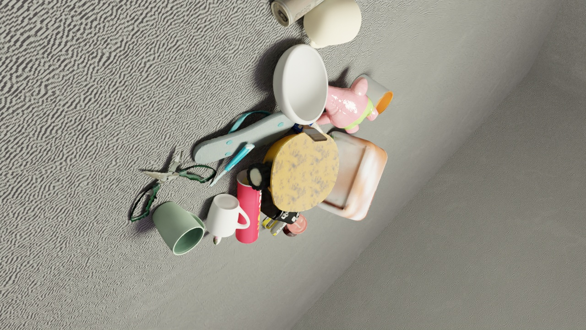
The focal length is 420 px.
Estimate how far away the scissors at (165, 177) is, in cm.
92.5
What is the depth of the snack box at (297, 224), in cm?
149.7
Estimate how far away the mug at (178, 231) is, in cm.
97.1
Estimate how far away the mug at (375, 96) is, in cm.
126.0
